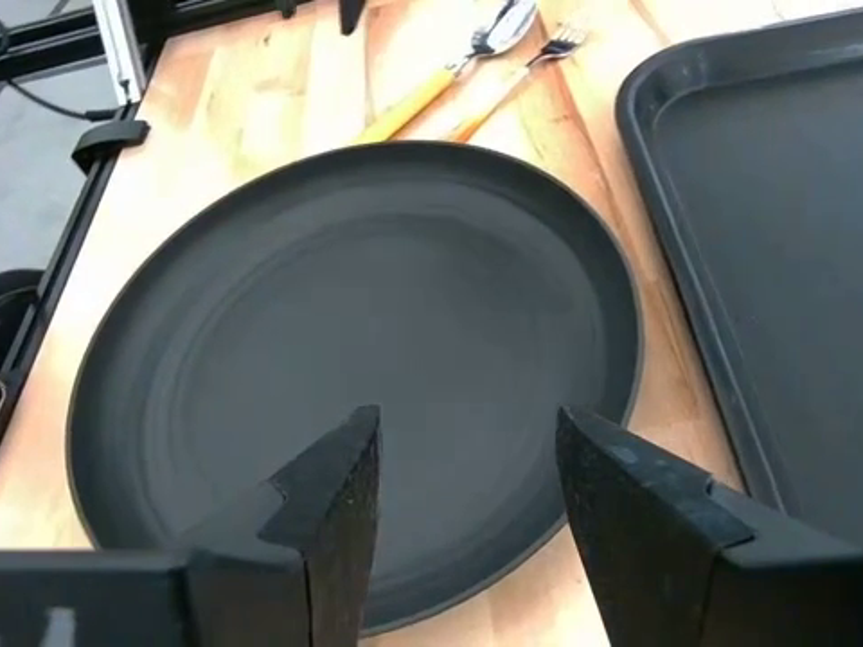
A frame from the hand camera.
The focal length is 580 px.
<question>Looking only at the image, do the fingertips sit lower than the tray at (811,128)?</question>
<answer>Yes.</answer>
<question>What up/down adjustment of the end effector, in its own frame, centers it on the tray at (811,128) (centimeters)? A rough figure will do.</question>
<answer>5 cm up.</answer>
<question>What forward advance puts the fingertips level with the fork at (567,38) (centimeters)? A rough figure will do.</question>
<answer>Approximately 37 cm.</answer>
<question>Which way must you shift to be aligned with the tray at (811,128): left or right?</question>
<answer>Right.</answer>
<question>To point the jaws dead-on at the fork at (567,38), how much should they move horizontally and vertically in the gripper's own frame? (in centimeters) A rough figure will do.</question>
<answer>9 cm to the right; 10 cm up.</answer>
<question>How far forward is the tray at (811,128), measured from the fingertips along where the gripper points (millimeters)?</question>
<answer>Approximately 239 mm.</answer>
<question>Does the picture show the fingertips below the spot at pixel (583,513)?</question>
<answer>No.</answer>
